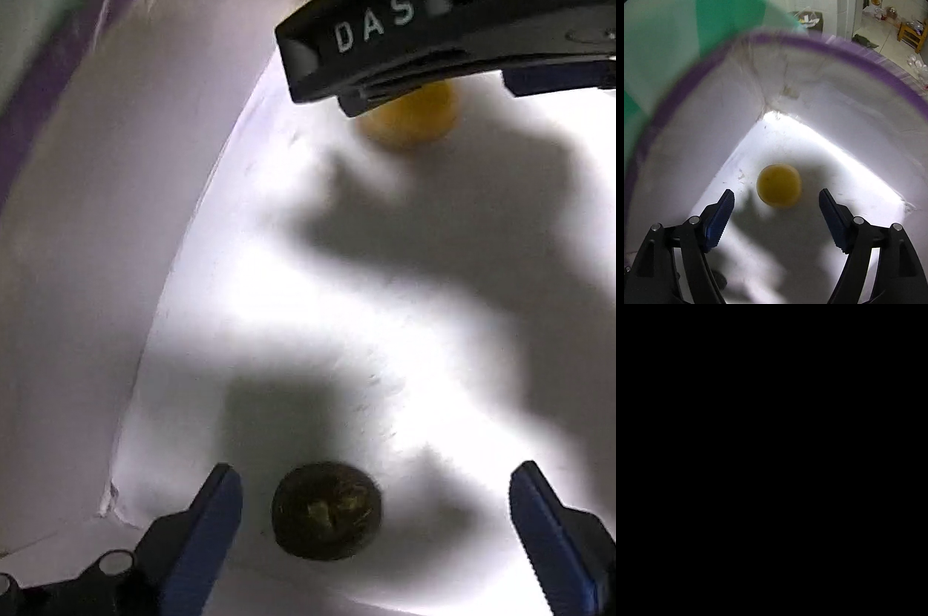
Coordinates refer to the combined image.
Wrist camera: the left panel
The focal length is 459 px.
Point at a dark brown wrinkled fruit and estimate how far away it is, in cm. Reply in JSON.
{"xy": [326, 511], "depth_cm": 16.3}
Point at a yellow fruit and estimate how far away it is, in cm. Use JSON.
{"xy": [410, 117], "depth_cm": 15.7}
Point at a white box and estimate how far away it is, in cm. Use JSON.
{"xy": [46, 328], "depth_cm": 9.9}
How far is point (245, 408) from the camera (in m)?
0.17
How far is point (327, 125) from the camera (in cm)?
18.2
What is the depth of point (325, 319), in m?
0.17
